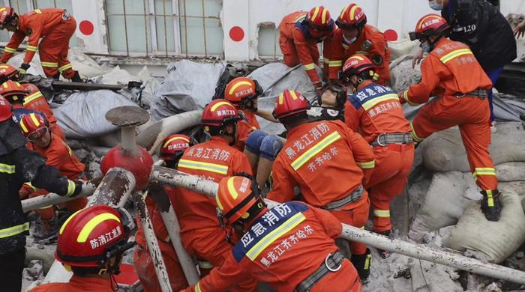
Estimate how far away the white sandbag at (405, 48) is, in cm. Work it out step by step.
Opposite edges: (389, 50), (419, 43)
Actual span ~ 38.4 cm
Span in pixels = sqrt((419 - 389)**2 + (50 - 43)**2) = 31 px
Focal length ~ 500 px
Distance from the camera = focal length * actual span / span in pixels = 500 * 38.4 / 31 = 619.4 cm
